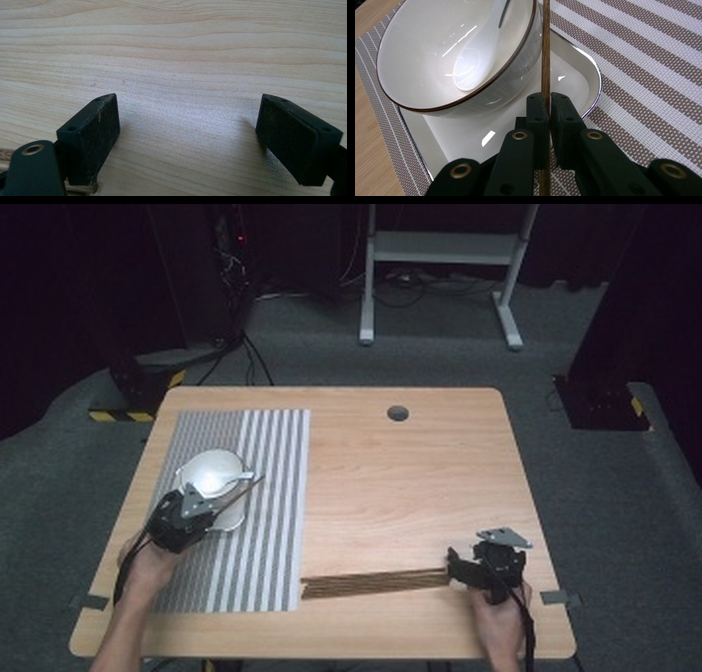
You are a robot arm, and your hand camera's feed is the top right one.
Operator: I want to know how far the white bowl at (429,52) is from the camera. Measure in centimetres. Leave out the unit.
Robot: 14.6
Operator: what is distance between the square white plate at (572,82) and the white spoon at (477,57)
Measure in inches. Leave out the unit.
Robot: 3.2
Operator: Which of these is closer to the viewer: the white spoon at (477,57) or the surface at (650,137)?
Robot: surface at (650,137)
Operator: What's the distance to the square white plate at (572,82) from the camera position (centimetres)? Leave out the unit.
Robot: 14.7
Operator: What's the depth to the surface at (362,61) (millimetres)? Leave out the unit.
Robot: 246
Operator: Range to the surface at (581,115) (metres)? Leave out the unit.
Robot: 0.124
